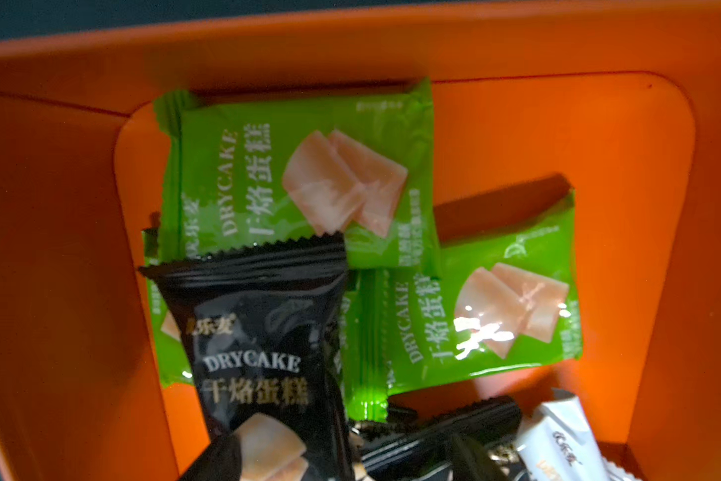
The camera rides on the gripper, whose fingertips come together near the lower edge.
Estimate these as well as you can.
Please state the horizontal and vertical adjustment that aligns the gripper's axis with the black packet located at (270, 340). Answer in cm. left 2.0cm, up 3.1cm
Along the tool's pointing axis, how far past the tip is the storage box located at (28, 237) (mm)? 10mm
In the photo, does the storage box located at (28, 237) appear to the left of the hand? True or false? true
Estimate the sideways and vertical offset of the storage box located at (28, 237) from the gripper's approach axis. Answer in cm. left 7.4cm, up 5.9cm
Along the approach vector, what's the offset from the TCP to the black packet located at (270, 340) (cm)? 1.0cm
